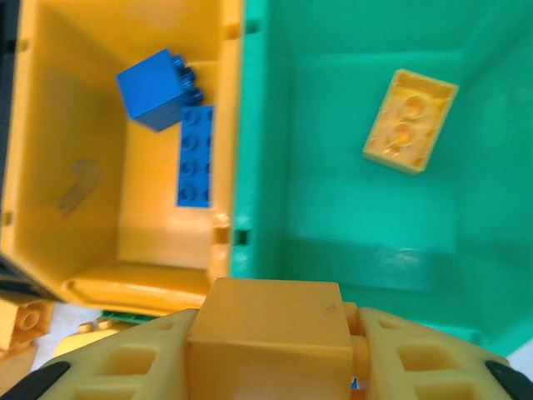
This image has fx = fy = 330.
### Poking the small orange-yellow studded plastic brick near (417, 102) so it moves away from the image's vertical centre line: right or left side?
left

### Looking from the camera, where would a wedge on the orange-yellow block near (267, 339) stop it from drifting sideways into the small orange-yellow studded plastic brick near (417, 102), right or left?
right

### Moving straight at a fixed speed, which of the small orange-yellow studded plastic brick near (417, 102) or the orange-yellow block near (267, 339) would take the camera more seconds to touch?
the small orange-yellow studded plastic brick

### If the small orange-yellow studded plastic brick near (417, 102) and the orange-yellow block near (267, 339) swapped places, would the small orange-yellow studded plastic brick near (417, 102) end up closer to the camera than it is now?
yes

